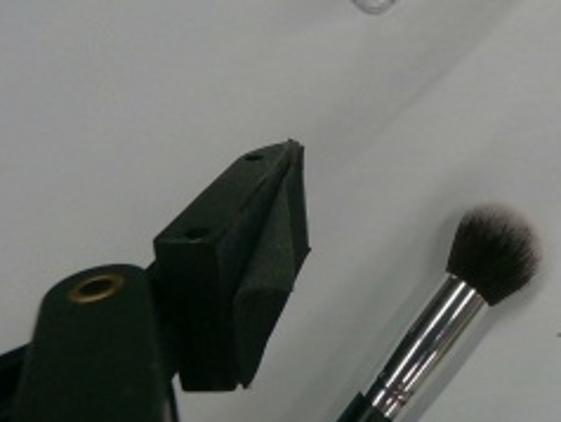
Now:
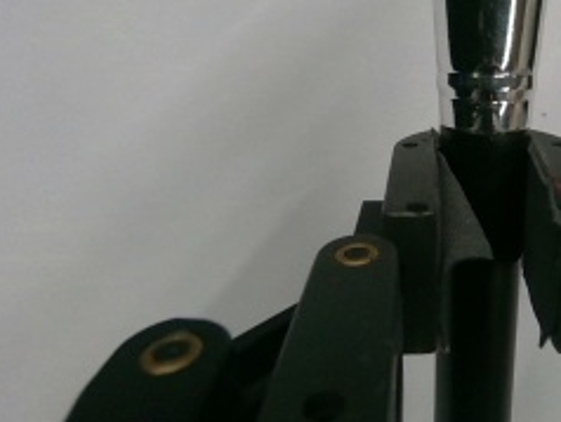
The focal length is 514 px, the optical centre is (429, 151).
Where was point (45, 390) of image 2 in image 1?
out of view
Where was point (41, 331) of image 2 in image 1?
out of view
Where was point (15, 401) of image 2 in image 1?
out of view
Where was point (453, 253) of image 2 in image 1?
on the gripper
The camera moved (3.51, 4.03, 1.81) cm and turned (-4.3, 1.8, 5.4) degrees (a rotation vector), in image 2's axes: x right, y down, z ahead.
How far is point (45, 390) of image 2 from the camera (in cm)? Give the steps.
Same point in image 1: out of view, so can't triangulate
Estimated depth ~ 15.1 cm
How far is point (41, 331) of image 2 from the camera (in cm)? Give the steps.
Same point in image 1: out of view, so can't triangulate
Estimated depth ~ 15.5 cm
